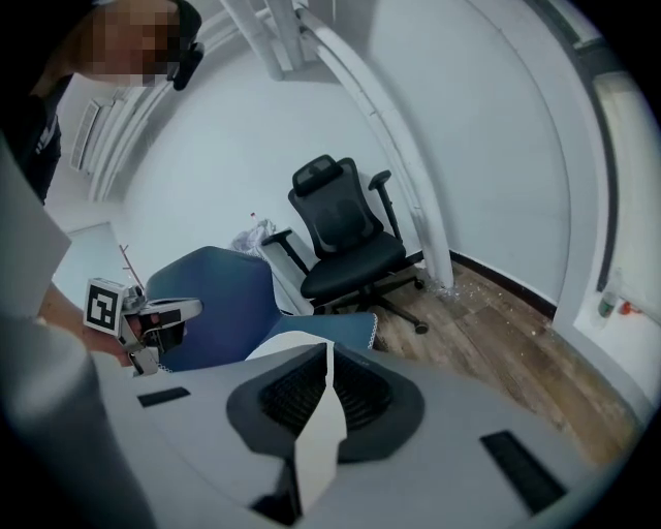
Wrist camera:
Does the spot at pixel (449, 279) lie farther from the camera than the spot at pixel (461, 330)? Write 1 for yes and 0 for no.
1
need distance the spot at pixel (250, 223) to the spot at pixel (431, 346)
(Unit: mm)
approx. 1425 mm
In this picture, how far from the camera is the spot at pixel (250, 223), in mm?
approx. 1170 mm
